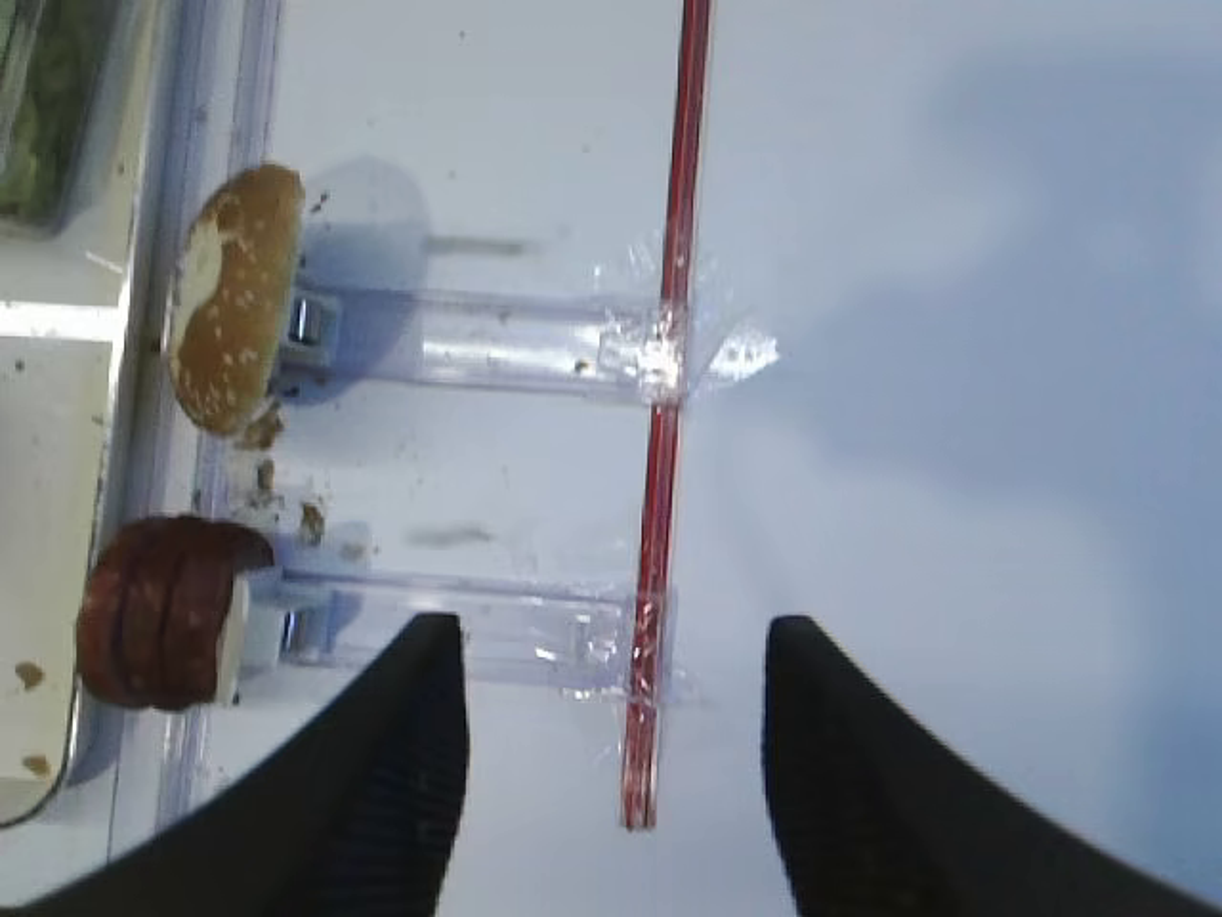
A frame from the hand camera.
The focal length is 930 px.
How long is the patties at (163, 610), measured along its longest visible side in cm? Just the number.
6.2

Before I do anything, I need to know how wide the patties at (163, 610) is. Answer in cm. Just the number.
4.1

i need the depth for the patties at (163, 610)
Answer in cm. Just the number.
28.6

